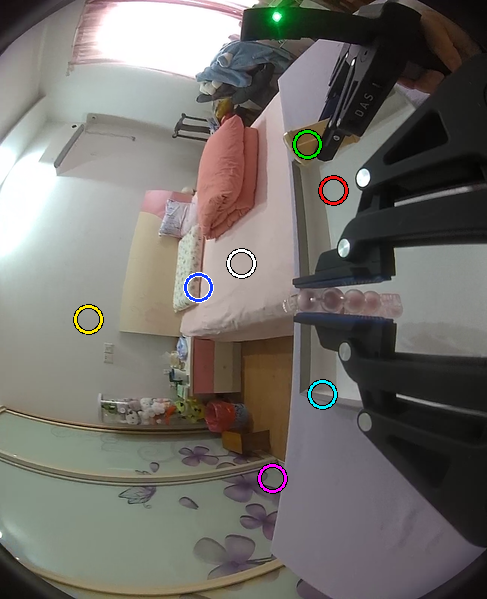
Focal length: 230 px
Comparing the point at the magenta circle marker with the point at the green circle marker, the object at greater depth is the point at the magenta circle marker.
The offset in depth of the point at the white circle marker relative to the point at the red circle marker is 91 centimeters.
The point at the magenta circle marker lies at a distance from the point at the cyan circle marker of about 127 centimeters.
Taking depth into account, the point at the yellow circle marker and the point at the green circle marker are 207 centimeters apart.
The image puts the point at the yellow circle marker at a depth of 166 centimeters.
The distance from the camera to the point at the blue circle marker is 166 centimeters.
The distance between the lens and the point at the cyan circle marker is 22 centimeters.
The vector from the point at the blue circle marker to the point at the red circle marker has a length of 148 centimeters.
